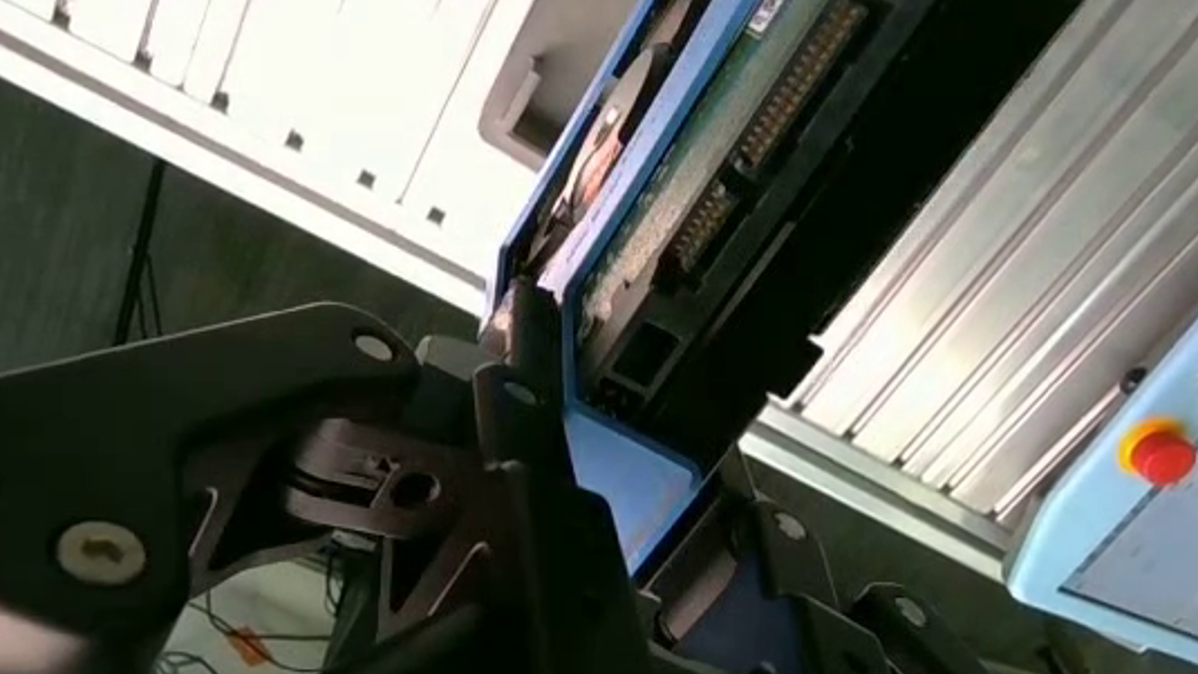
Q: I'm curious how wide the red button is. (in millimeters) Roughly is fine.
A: 37 millimeters
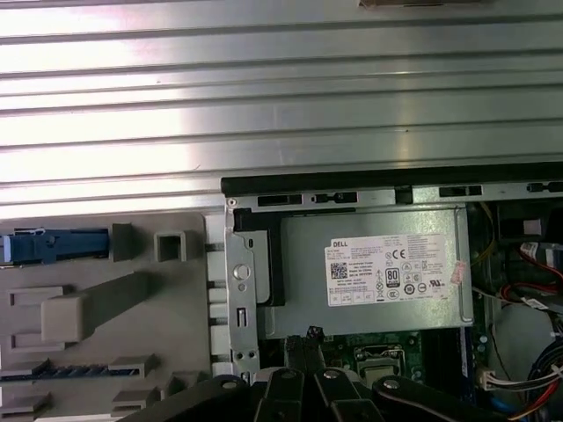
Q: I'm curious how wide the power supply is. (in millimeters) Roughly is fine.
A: 109 millimeters
